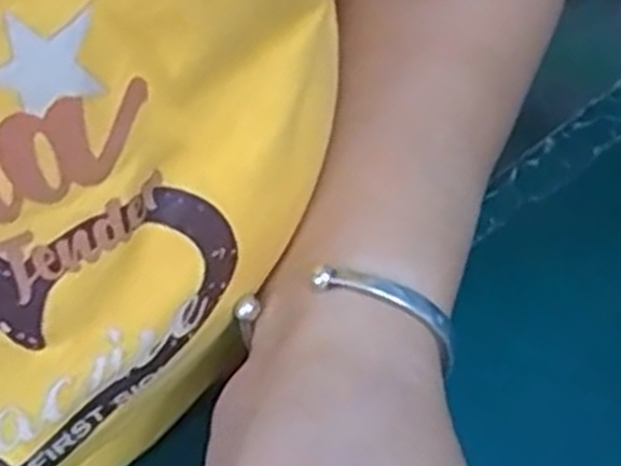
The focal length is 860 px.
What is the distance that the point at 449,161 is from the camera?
23.2 cm

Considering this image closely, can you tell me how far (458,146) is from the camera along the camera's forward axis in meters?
0.236

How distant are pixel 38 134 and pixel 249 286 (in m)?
0.075

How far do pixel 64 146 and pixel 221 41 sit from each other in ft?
0.124

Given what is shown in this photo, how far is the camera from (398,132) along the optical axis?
0.765 ft

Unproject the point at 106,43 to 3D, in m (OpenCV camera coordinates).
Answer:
(-0.038, -0.036, 0.168)

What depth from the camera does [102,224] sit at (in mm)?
190

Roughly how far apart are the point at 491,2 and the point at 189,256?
0.119 m

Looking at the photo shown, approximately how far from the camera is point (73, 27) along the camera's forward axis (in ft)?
0.529

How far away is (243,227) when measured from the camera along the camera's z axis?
0.700 ft

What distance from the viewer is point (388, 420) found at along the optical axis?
0.184m

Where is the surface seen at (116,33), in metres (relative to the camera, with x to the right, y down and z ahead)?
(-0.036, -0.038, 0.167)

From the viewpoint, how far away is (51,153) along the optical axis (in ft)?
0.574

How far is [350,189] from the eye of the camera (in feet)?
0.737

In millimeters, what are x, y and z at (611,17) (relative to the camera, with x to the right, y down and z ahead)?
(512, -365, 1388)

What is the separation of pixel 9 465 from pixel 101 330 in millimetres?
38

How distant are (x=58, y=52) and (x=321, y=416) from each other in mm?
86
